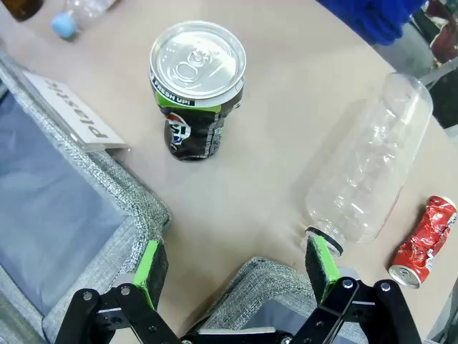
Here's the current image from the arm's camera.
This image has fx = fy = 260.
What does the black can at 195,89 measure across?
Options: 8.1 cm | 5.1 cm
5.1 cm
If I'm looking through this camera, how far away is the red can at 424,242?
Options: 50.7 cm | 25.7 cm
25.7 cm
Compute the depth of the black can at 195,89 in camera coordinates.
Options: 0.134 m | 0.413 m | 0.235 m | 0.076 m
0.134 m
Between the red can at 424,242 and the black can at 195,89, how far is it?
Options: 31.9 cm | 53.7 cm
31.9 cm
